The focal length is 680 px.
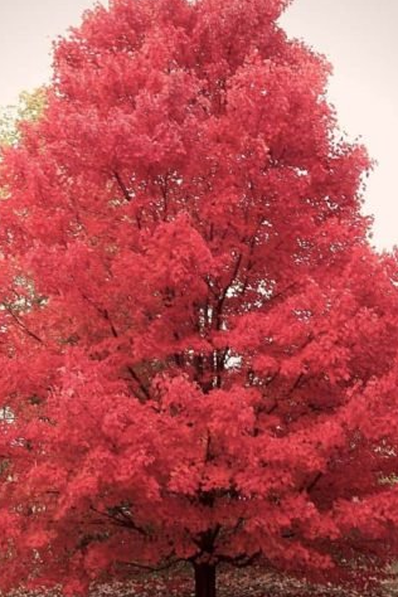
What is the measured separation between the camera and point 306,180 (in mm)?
9276

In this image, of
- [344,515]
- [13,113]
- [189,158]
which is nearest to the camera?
[344,515]

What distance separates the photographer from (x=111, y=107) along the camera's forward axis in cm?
932

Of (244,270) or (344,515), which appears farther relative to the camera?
(244,270)

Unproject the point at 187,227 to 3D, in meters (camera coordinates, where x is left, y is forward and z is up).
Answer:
(0.14, 8.20, 0.85)

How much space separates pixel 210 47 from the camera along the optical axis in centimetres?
1076

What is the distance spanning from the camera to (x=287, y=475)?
7.49 metres

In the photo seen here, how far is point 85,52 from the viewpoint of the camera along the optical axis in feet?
36.0

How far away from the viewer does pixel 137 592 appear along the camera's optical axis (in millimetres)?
14919

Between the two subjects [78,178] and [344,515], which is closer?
[344,515]

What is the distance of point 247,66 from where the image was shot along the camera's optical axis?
926 cm

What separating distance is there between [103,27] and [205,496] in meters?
7.33

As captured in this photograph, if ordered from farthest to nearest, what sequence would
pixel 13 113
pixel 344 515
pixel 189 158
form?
pixel 13 113 → pixel 189 158 → pixel 344 515

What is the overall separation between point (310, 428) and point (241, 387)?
0.96 m

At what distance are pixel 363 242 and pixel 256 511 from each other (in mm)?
4107

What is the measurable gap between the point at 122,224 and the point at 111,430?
318cm

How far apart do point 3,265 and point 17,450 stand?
2478 millimetres

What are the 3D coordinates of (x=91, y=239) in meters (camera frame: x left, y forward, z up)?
(1.51, 9.59, 0.82)

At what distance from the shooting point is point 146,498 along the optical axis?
7.94m

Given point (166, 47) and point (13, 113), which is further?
point (13, 113)

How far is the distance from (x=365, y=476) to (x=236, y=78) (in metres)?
5.40

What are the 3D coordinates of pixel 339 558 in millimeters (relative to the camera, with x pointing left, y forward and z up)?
(-2068, 9836, -3826)

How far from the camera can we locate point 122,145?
8.61 m
